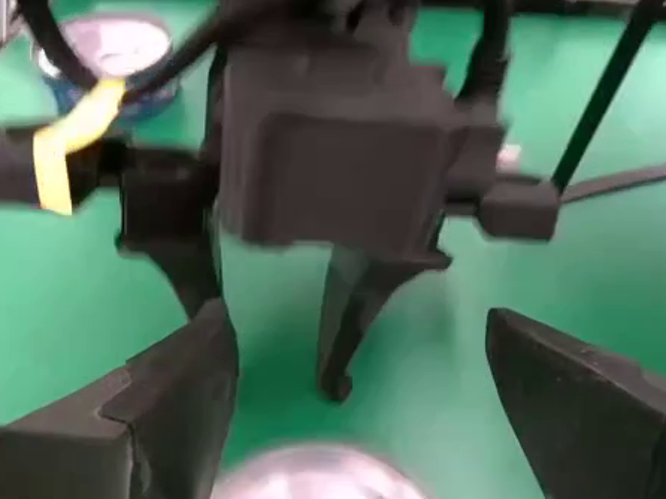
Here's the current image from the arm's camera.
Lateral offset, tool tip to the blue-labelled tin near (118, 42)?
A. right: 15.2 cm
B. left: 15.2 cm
B

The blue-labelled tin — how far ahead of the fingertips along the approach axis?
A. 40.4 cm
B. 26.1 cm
B

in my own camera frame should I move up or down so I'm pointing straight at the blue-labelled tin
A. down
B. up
B

